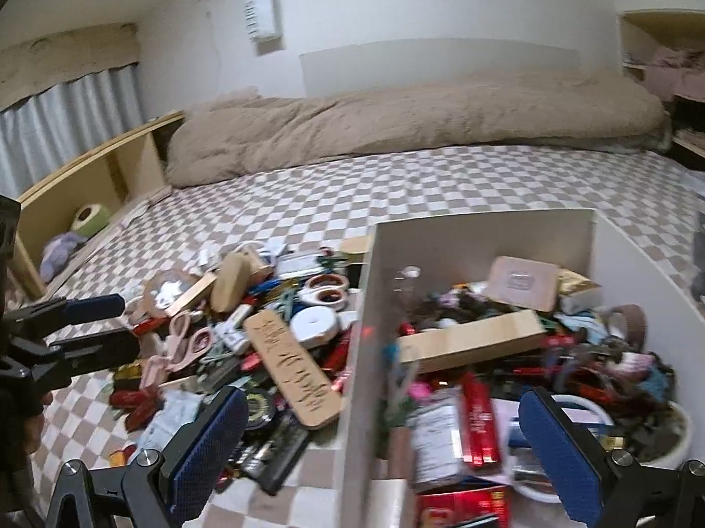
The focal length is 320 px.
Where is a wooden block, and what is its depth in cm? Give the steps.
Position in the image: (470, 340)
Endpoints: (466, 323), (475, 363)
Size in the image = sqrt((475 - 466)^2 + (363 - 323)^2) = 41 px
Real size ≈ 3.5 cm
Depth = focal length * real size / size in the image = 320 * 3.5 / 41 = 27.3 cm
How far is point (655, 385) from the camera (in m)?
0.159
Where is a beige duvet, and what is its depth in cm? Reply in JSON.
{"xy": [408, 112], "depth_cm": 88.2}
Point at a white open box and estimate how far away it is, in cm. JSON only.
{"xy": [361, 356], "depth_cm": 20.1}
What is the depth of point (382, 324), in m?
0.295
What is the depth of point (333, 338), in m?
0.349
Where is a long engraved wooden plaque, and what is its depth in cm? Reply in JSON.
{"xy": [294, 374], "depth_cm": 29.4}
